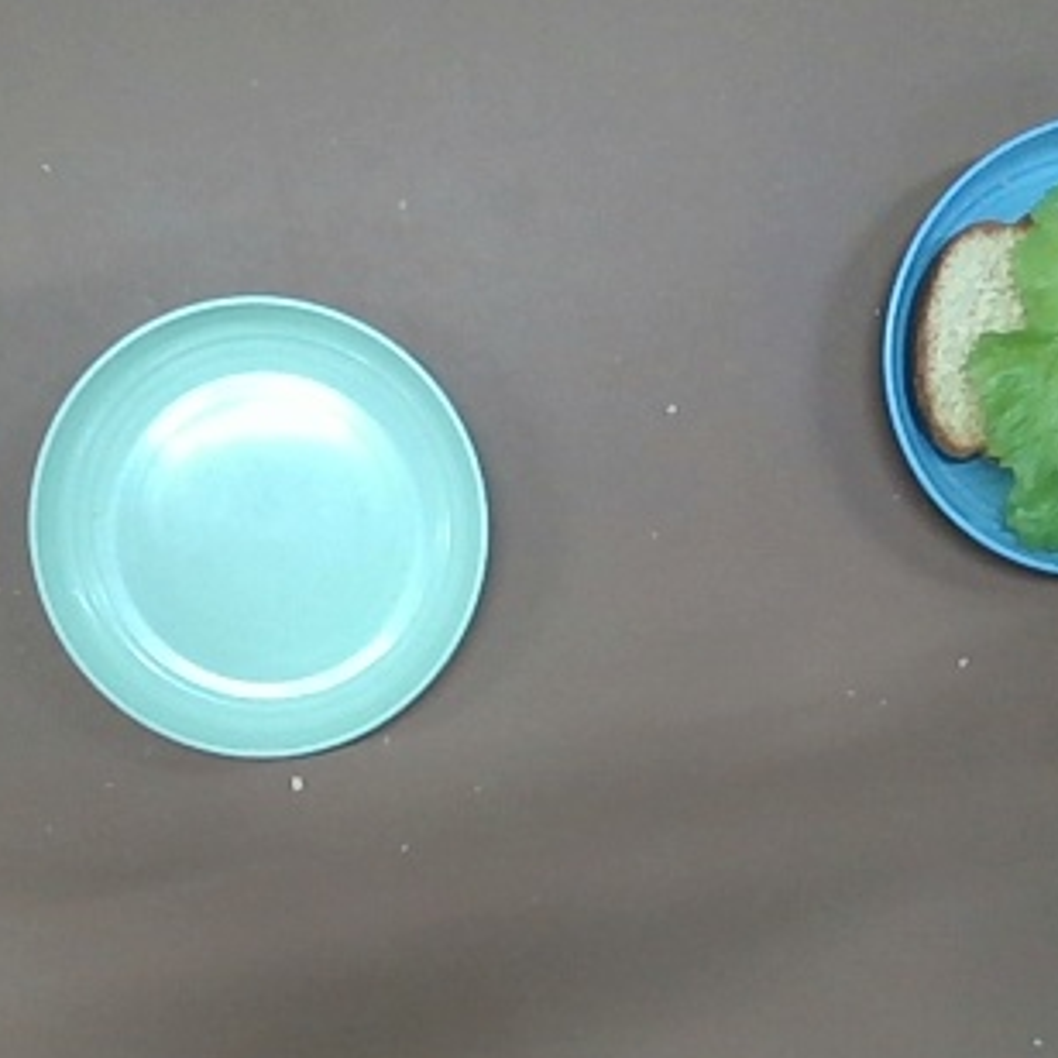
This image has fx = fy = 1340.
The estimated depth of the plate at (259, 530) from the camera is 59.6 centimeters.
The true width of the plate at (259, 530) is 19.9 centimeters.
